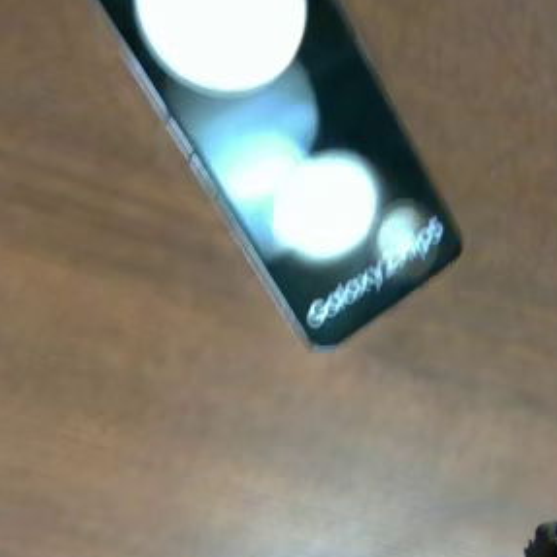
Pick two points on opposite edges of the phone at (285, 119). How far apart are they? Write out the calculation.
Real size: about 7.4 cm
Edges: (196, 173), (371, 68)
Size in pixels = sqrt((371 - 196)^2 + (173 - 68)^2) = 204 px
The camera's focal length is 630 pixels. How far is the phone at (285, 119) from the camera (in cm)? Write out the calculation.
Distance from the camera = focal length * real size / size in pixels = 630 * 7.4 / 204 = 22.9 cm
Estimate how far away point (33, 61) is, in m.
0.20
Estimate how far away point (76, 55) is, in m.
0.20
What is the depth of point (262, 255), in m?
0.22
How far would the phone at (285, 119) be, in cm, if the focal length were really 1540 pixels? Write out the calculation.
Distance from the camera = focal length * real size / size in pixels = 1540 * 7.4 / 204 = 55.9 cm
